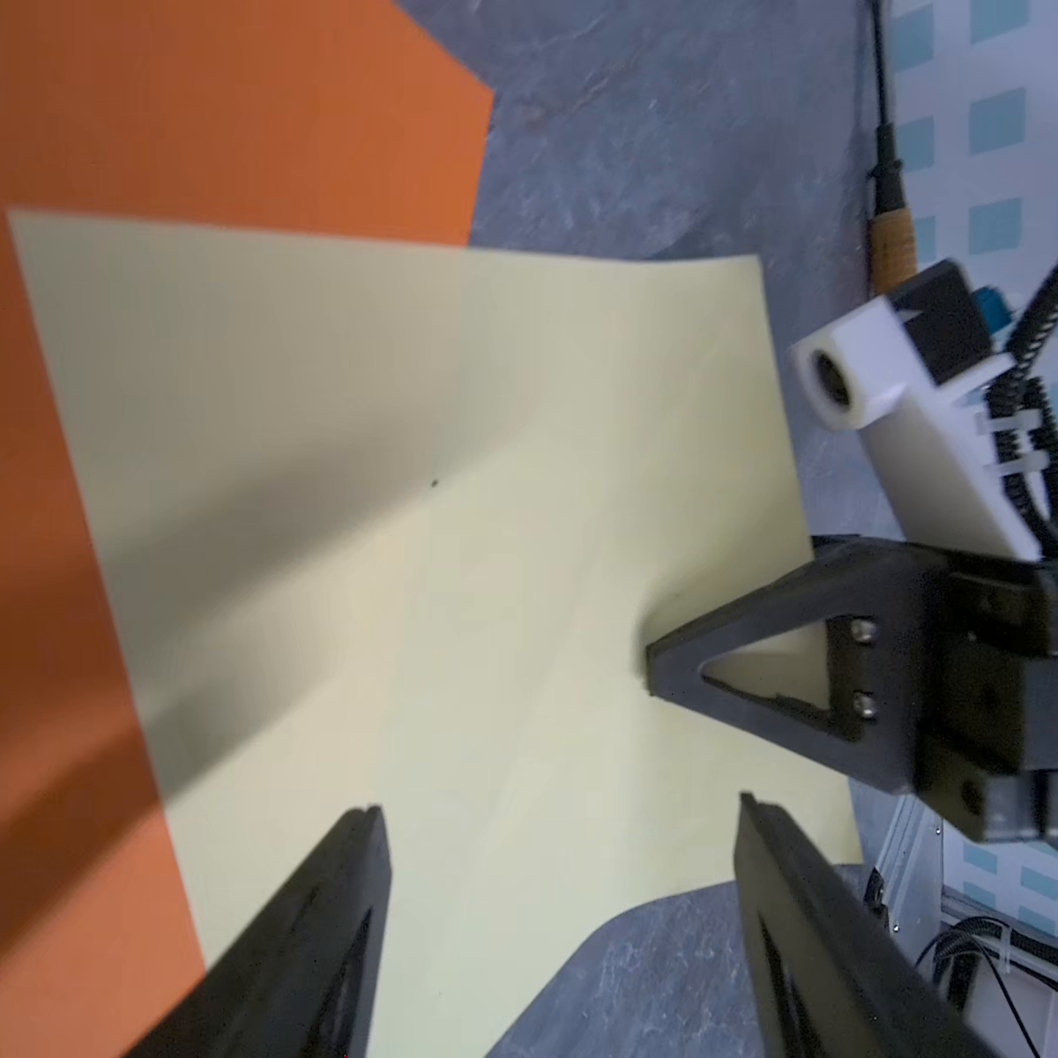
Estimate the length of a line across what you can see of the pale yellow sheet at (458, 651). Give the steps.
Actual size ≈ 18.9 cm
Edges: (385, 243), (522, 1009)
Size in pixels = √((522 - 385)² + (1009 - 243)²) = 778 px
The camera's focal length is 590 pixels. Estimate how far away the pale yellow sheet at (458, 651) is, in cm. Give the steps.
Depth = focal length × actual size / size in pixels = 590 × 18.9 / 778 = 14.3 cm
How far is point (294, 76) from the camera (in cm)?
10.4
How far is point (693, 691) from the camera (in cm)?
18.9
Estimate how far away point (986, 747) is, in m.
0.163
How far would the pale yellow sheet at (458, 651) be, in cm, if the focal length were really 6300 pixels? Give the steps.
Depth = focal length × actual size / size in pixels = 6300 × 18.9 / 778 = 153.0 cm
